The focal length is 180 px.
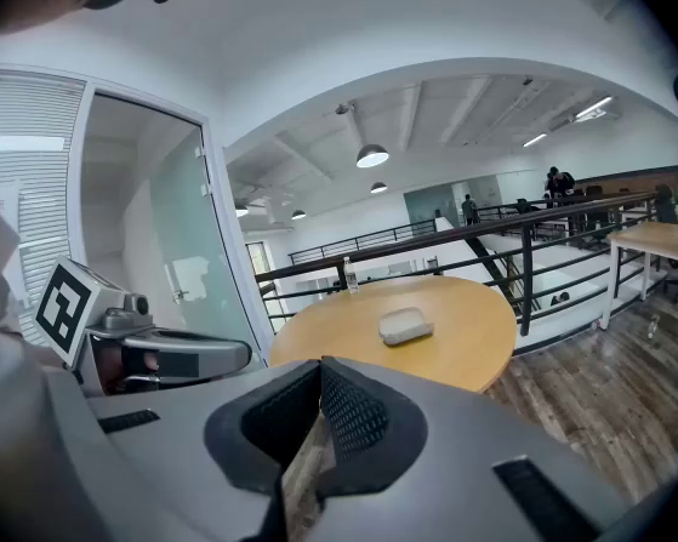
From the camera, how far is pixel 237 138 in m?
1.184

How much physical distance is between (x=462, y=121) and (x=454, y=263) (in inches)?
203.80

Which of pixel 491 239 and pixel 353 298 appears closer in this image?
pixel 353 298

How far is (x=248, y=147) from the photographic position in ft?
4.374

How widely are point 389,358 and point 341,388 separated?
0.485 meters

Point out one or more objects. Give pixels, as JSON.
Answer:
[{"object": "case", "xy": [404, 325]}]

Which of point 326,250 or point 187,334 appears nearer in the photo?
point 187,334

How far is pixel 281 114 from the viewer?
3.576ft

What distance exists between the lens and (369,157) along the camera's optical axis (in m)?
2.419

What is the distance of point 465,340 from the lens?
1.542ft

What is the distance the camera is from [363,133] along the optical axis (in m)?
4.091

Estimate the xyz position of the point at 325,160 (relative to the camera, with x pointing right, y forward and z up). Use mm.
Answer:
(-346, 4760, 3166)

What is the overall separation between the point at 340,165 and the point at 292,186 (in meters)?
1.687

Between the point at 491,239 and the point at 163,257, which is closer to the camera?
the point at 163,257

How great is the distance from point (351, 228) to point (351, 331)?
6100mm

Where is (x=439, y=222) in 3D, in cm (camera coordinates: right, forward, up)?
(322.6, 541.4, 152.0)

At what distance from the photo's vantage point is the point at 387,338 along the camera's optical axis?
551 mm

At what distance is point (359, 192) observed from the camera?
6127 millimetres
